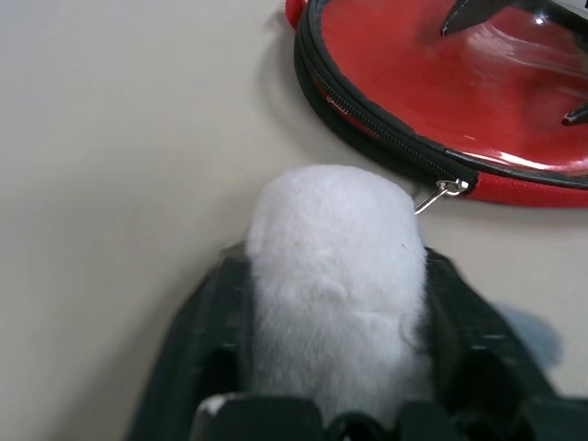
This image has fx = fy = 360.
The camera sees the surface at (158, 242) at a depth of 4 inches.
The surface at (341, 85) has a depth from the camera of 5 inches.
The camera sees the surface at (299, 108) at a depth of 6 inches.
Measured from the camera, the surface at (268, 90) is 6 inches away.
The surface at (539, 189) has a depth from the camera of 5 inches.
